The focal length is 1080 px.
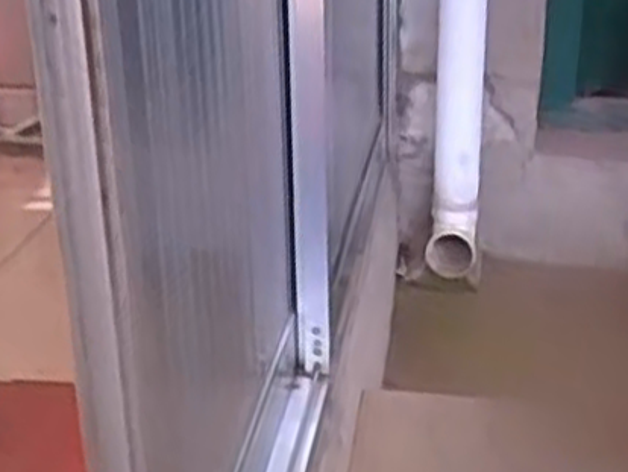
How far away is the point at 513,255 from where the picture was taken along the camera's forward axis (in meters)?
1.777

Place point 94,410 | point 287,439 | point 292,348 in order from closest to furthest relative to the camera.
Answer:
point 94,410, point 287,439, point 292,348

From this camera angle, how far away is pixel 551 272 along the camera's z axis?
168.8 centimetres

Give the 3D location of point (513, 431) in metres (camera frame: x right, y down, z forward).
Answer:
(0.226, 0.222, 1.205)

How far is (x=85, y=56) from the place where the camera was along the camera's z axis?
1.665 feet

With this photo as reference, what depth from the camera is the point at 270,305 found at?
107.3 centimetres

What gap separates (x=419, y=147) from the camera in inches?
72.58

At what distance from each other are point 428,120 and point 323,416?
2.873 ft

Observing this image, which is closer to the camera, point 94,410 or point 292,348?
point 94,410

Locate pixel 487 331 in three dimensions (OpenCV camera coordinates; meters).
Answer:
(0.276, 0.152, 1.694)

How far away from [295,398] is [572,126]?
96.8cm

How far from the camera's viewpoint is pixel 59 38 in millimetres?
506

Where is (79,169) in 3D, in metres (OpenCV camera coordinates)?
(-0.110, -0.031, 0.527)

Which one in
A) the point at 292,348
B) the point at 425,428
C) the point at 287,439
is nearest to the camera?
the point at 287,439

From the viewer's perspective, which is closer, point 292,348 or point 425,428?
point 292,348

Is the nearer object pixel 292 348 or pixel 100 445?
pixel 100 445

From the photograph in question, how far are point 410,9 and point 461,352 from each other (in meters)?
0.559

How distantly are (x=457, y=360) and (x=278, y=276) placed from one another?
0.554 metres

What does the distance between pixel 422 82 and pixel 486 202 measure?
0.227 meters

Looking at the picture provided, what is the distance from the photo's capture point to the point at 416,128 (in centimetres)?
183.3

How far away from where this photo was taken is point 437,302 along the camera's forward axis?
5.621ft

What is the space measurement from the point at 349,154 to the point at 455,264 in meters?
0.244

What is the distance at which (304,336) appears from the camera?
3.614ft
